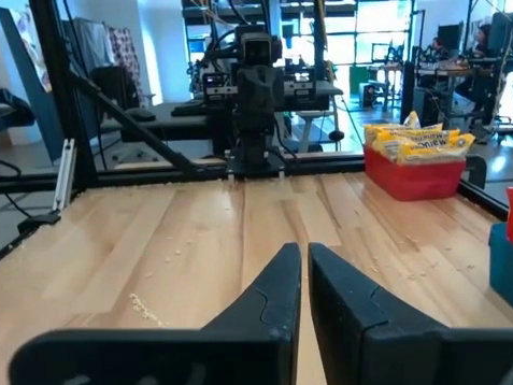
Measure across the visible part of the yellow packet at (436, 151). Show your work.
Physical size ≈ 12.7 cm
Opposite edges: (398, 157), (469, 146)
Apparent size = √((469 − 398)² + (157 − 146)²) = 72 px
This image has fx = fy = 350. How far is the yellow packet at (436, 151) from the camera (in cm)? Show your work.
Distance = focal length × physical size ÷ apparent size = 350 × 12.7 ÷ 72 = 61.7 cm
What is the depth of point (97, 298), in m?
0.385
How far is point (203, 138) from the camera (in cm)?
115.1
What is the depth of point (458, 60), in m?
3.937
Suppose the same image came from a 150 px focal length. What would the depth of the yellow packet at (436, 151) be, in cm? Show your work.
Distance = focal length × physical size ÷ apparent size = 150 × 12.7 ÷ 72 = 26.5 cm
